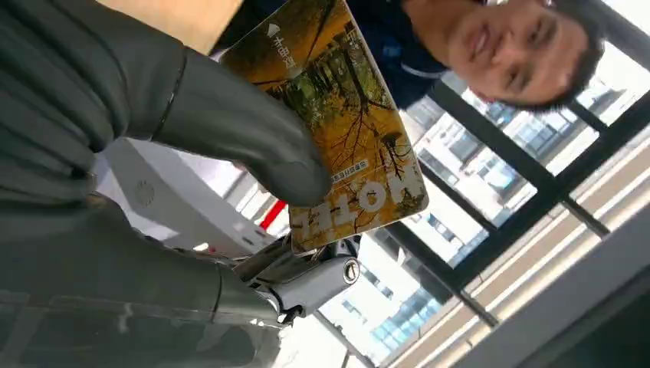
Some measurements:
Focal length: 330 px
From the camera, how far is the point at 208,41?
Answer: 23.0 inches
